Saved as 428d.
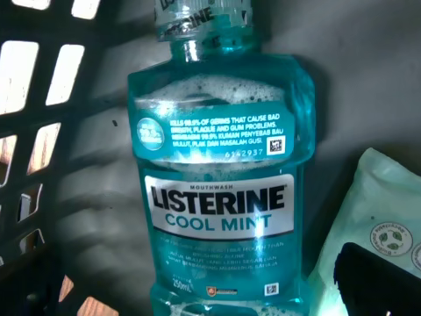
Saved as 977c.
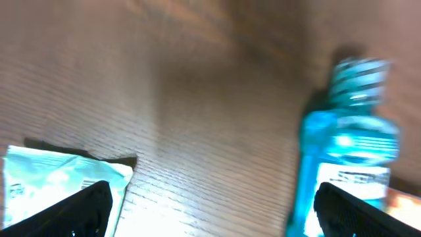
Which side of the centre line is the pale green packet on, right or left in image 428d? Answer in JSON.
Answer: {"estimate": "right"}
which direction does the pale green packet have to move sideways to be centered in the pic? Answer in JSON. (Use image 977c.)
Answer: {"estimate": "right"}
